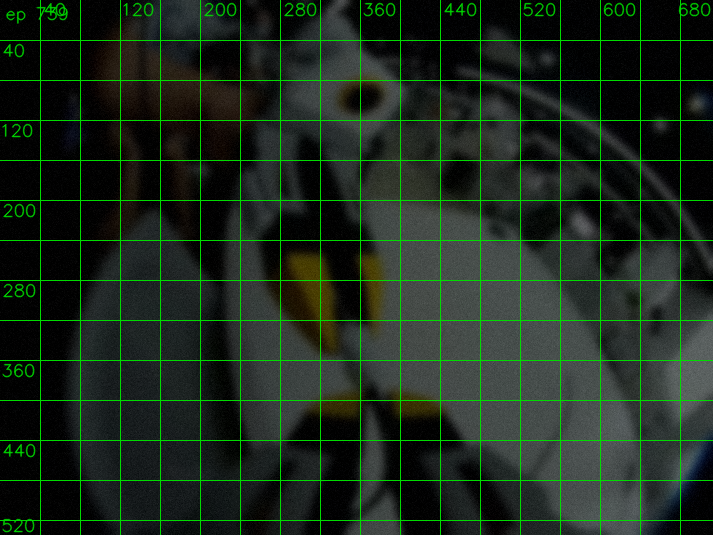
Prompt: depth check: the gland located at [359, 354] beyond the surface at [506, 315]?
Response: No

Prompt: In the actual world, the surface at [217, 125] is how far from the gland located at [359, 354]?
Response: Approx. 6.6 inches

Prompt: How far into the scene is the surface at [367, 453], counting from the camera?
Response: Approx. 8.9 inches

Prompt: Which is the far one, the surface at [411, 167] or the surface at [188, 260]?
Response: The surface at [411, 167]

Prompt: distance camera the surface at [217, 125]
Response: Approx. 4.3 inches

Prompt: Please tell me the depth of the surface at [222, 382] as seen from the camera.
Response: Approx. 9.1 inches

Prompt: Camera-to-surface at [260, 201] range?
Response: Approx. 3.8 inches

